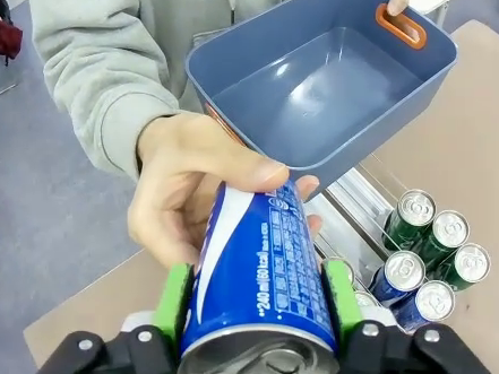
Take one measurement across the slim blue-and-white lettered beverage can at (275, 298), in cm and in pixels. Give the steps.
Actual size ~ 4.1 cm
Endpoints: (191, 298), (325, 298)
Size in pixels = 325 - 191 = 134 px
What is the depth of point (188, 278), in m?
0.135
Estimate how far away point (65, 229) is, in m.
1.623
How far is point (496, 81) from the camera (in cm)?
77.4
